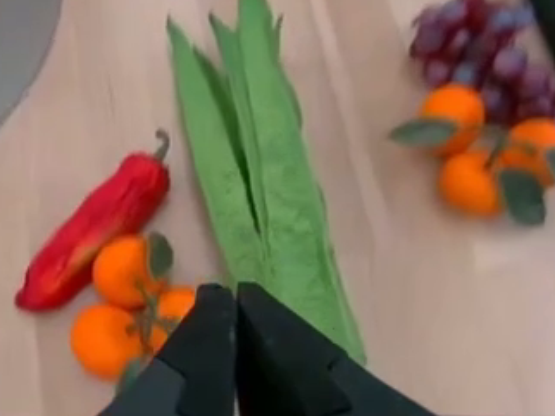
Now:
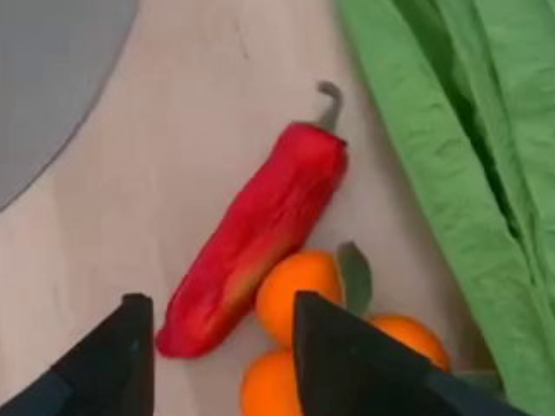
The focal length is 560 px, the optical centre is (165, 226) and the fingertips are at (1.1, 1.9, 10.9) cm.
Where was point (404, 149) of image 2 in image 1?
[203, 176]
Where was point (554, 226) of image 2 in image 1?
[276, 225]
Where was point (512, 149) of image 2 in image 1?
[260, 178]
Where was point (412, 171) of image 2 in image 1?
[206, 189]
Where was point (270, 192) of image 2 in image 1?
[112, 195]
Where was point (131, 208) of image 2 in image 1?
[14, 200]
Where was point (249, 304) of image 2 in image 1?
[88, 270]
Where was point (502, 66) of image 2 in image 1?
[259, 131]
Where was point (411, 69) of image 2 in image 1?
[212, 127]
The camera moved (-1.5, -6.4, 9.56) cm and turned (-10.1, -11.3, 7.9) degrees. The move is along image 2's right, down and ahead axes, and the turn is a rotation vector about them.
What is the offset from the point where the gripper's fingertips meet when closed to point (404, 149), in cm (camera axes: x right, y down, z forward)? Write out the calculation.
In image 1: (203, 176)
Lens distortion: small
Without the rotation = (203, 176) rotated by (10.1, 11.3, -7.9) degrees = (305, 57)
Shift in x = 305 - 404 = -99 px
Pixels from centre = 305 - 165 = 140 px
Depth = (focal length × move right - pixels from centre × move ahead) / shift = (560 × (-1.5) - 140 × 9.56) / (-99) = (-840 - 1338.4) / (-99) = -2178.4 / (-99) = 22.0 cm
Right of the camera = (x - centre x) × depth / focal length = (404 - 165) × 22.0 / 560 = 9.4 cm
Down from the camera = (y - centre y) × depth / focal length = (149 - 226) × 22.0 / 560 = -3.0 cm
Offset = (right, down, depth) - fingertips = (9.4, -3.0, 22.0) - (1.1, 1.9, 10.9) = (8.3, -4.9, 11.1) cm
If I closed now, would that point be between the fingertips? no
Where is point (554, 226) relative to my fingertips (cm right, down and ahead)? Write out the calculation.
In image 1: (276, 225)
Lens distortion: small
Without the rotation = (276, 225) rotated by (10.1, 11.3, -7.9) degrees = (392, 97)
Shift in x = 392 - 554 = -162 px
Pixels from centre = 392 - 165 = 227 px
Depth = (focal length × move right - pixels from centre × move ahead) / shift = (560 × (-1.5) - 227 × 9.56) / (-162) = (-840 - 2170.12) / (-162) = -3010.12 / (-162) = 18.6 cm
Right of the camera ≈ 13.1 cm
Down from the camera ≈ 0.0 cm
Offset = (right, down, depth) - fingertips = (13.1, 0.0, 18.6) - (1.1, 1.9, 10.9) = (12.0, -1.9, 7.7) cm
If I closed now, would that point be between the fingertips? no
